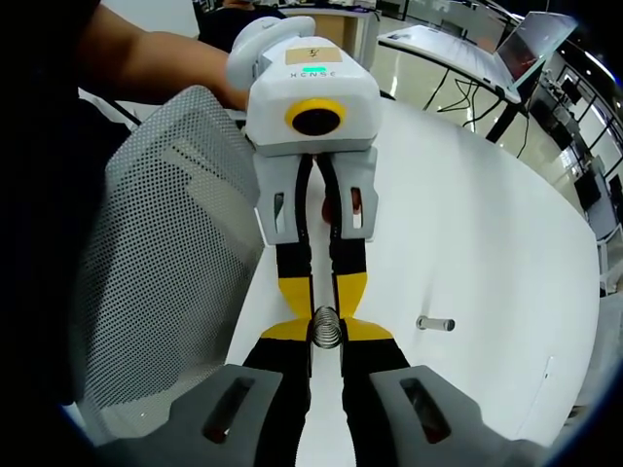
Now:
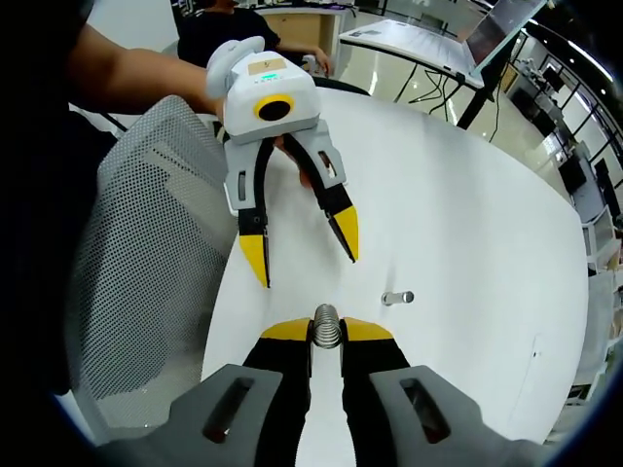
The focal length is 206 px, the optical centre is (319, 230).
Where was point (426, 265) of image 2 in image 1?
[460, 287]
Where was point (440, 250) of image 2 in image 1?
[474, 272]
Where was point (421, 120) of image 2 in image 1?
[455, 132]
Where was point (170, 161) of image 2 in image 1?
[193, 161]
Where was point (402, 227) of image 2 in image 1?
[440, 247]
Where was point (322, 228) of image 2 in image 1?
hidden
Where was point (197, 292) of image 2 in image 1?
[216, 306]
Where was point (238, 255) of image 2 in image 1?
[265, 269]
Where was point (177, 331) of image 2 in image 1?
[193, 346]
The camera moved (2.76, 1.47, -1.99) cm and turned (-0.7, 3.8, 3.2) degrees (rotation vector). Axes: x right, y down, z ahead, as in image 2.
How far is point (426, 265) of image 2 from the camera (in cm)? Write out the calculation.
Match in image 1: (460, 287)
Lens distortion: too large to triangulate
Depth ≈ 23.8 cm
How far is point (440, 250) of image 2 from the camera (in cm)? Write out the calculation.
Match in image 1: (474, 272)
Lens distortion: too large to triangulate
Depth ≈ 24.6 cm
